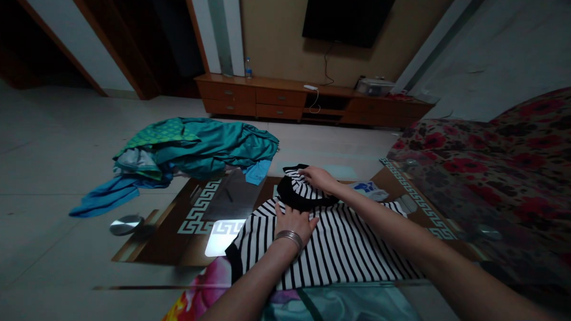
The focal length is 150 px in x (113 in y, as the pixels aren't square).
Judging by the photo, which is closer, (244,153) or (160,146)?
(160,146)

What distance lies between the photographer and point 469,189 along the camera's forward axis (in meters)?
0.706

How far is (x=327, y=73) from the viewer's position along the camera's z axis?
1.693m

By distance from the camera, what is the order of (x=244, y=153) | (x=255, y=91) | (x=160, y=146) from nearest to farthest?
(x=160, y=146) < (x=244, y=153) < (x=255, y=91)

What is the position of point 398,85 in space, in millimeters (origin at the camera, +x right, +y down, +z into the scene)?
(1431, -1254, 1828)

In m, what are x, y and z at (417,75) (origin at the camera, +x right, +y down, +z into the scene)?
(1.544, -1.318, 1.677)

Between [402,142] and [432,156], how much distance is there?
30.1cm

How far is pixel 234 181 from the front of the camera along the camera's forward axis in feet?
2.733

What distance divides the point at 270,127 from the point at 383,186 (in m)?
1.294

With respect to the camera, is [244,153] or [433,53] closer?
[244,153]

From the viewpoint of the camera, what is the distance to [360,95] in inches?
64.30

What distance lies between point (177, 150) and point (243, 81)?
5.685 ft

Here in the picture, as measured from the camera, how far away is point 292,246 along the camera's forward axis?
11.14 inches

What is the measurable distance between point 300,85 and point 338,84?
0.534 metres

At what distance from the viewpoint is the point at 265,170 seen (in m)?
0.514

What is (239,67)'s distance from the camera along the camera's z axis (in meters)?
1.574

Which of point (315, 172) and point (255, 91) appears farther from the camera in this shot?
point (255, 91)

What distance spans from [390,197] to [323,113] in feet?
4.525

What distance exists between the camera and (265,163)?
0.539 m

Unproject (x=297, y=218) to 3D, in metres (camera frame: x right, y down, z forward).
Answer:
(0.029, 0.182, 0.346)

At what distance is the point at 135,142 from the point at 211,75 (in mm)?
1689

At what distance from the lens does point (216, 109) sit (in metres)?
1.659

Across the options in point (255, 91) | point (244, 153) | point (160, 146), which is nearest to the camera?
point (160, 146)
